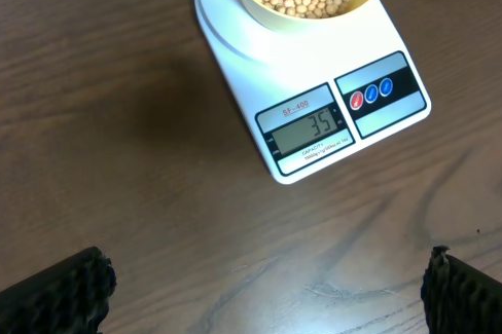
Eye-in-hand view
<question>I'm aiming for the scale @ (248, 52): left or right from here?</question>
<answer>Left, as far as I can tell.</answer>
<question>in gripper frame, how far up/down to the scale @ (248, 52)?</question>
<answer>You'd move 2.8 cm up.</answer>
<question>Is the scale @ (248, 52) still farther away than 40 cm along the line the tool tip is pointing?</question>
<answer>No.</answer>
